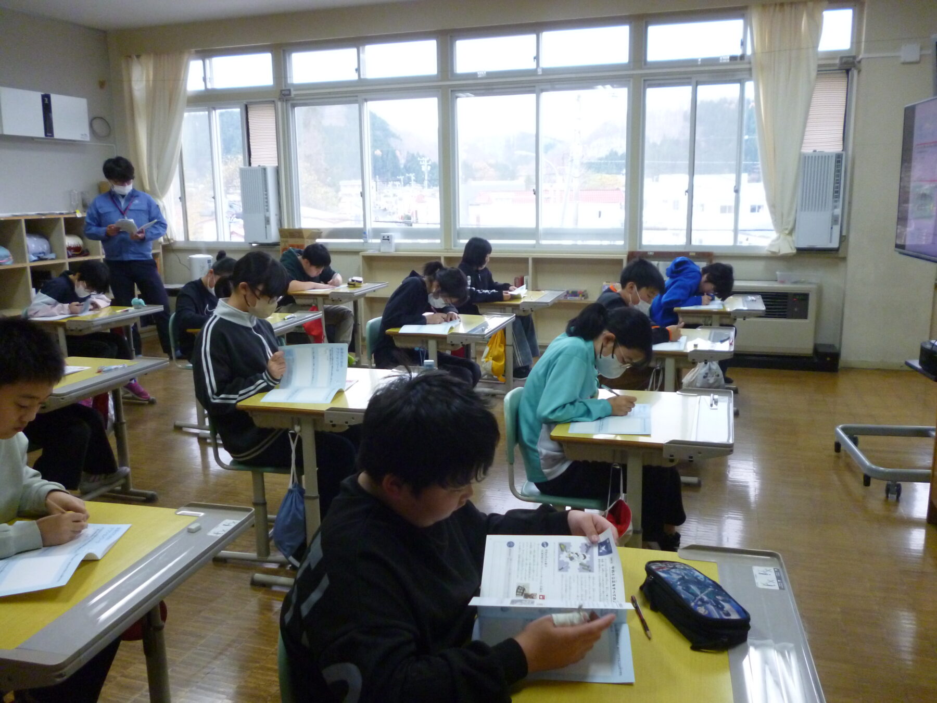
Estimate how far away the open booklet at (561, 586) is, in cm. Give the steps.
Edges: (470, 603), (631, 604)
True size ≈ 27.1 cm
Apparent size = √((631 - 470)² + (604 - 603)²) = 161 px
Focal length ≈ 760 px
Distance = focal length × true size / apparent size = 760 × 27.1 / 161 = 127.9 cm
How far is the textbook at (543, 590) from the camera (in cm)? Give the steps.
Edges: (470, 604), (632, 605)
True size ≈ 27.2 cm
Apparent size = √((632 - 470)² + (605 - 604)²) = 162 px
Distance = focal length × true size / apparent size = 760 × 27.2 / 162 = 127.6 cm
